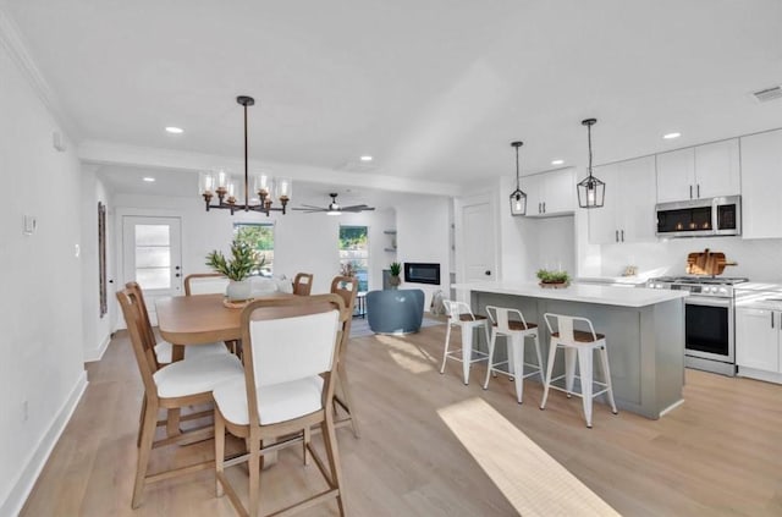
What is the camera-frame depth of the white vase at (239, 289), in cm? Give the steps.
Opposite edges: (226, 290), (252, 290)
Physical span parallel to the image plane ≈ 19.0 cm
Span in pixels = 252 − 226 = 26 px
Focal length ≈ 380 px
Distance from the camera = focal length × physical span ÷ span in pixels = 380 × 19.0 ÷ 26 = 277.7 cm
